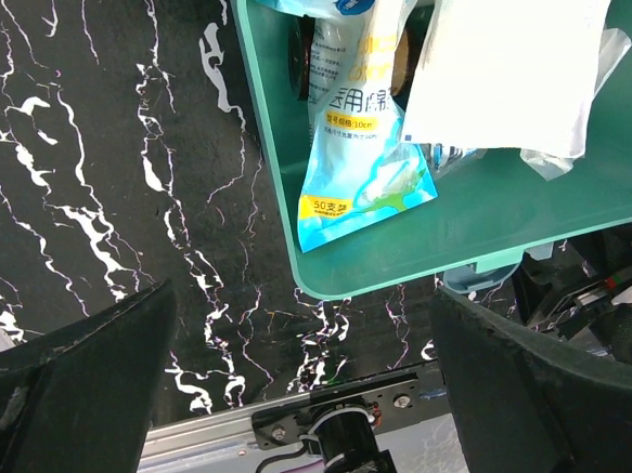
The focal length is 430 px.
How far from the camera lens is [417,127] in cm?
21.8

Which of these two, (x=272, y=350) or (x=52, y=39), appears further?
(x=272, y=350)

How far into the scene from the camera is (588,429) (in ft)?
0.215

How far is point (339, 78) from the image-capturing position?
7.83 inches

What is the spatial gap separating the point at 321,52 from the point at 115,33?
0.120 m

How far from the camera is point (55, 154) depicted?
0.261 m

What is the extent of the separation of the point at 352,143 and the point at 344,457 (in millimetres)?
345

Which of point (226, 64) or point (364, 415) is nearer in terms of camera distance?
point (226, 64)

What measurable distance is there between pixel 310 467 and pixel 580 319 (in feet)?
1.224

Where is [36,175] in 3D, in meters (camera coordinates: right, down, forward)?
(-0.179, -0.039, 0.265)

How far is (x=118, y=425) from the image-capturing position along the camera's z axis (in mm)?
104

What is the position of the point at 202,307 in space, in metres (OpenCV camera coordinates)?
(-0.098, 0.061, 0.362)

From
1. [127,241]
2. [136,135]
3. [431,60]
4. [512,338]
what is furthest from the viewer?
[127,241]

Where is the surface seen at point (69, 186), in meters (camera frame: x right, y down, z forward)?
(-0.162, -0.033, 0.275)

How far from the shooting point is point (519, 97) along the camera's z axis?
20.6 cm

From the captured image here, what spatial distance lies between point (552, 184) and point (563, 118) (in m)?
0.066

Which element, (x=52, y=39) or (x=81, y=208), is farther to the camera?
(x=81, y=208)

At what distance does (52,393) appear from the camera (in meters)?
0.077

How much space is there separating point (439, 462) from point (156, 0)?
706mm

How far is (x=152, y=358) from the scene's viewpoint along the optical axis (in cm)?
12.6

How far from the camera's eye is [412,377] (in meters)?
0.504

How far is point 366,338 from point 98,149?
302 mm

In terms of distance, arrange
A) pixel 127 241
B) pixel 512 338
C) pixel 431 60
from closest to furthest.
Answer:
1. pixel 512 338
2. pixel 431 60
3. pixel 127 241
